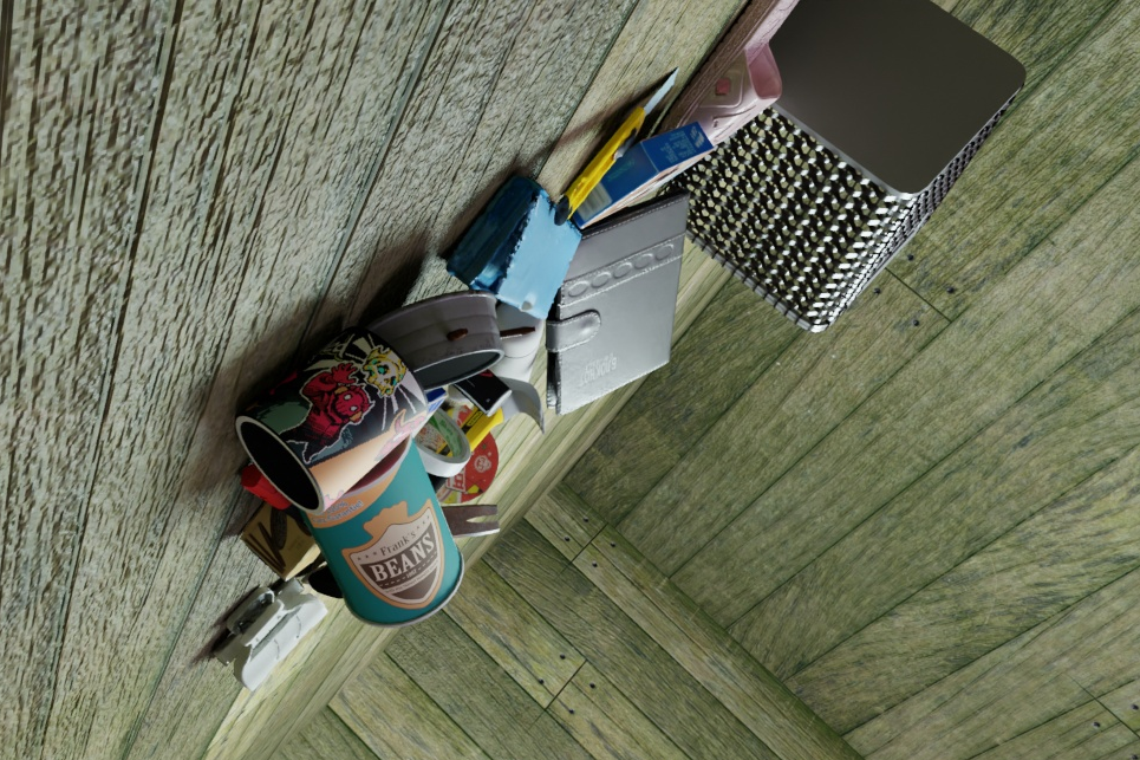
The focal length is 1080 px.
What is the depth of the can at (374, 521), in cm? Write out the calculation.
Edges: (361, 479), (421, 621)
Real span parallel to the image plane ≈ 11.4 cm
Apparent span = sqrt((421 - 361)^2 + (621 - 479)^2) = 154 px
Depth = focal length * real span / apparent span = 1080 * 11.4 / 154 = 79.9 cm
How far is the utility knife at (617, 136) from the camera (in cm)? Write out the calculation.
Edges: (677, 70), (555, 219)
Real span parallel to the image plane ≈ 15.3 cm
Apparent span = sqrt((677 - 555)^2 + (219 - 70)^2) = 193 px
Depth = focal length * real span / apparent span = 1080 * 15.3 / 193 = 85.6 cm
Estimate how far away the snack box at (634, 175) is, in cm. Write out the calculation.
Edges: (571, 219), (707, 134)
Real span parallel to the image plane ≈ 14.1 cm
Apparent span = sqrt((707 - 571)^2 + (219 - 134)^2) = 160 px
Depth = focal length * real span / apparent span = 1080 * 14.1 / 160 = 95.2 cm
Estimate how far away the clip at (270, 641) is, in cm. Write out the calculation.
Edges: (303, 581), (224, 664)
Real span parallel to the image plane ≈ 12.4 cm
Apparent span = sqrt((303 - 224)^2 + (664 - 581)^2) = 115 px
Depth = focal length * real span / apparent span = 1080 * 12.4 / 115 = 116.5 cm
